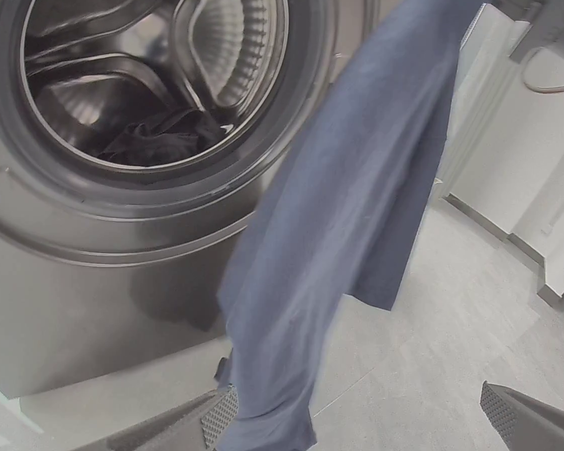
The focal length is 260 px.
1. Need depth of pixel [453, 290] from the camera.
Estimated at 871 millimeters.
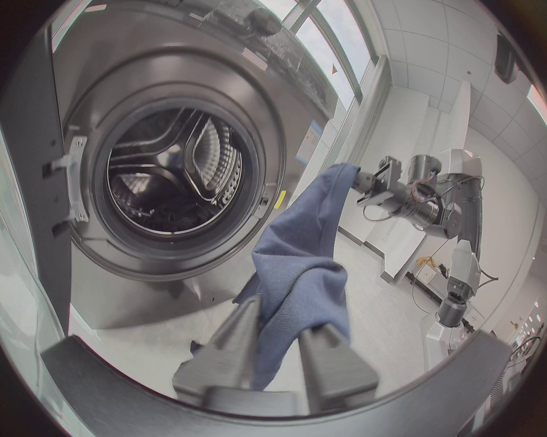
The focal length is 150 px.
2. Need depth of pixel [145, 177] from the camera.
Estimated at 376 millimeters.
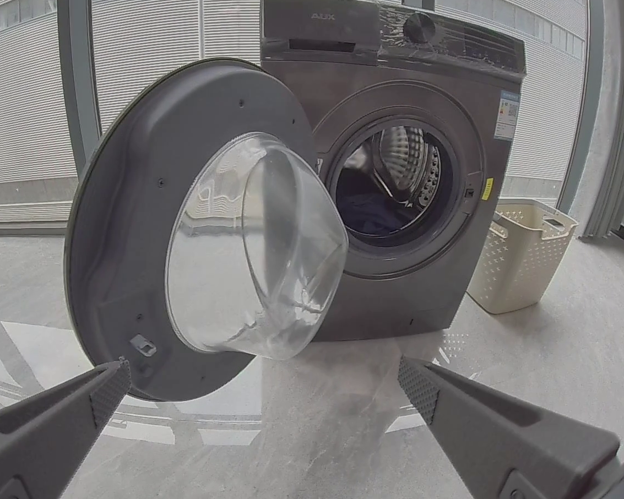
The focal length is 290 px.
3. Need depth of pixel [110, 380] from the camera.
Estimated at 76 millimeters.
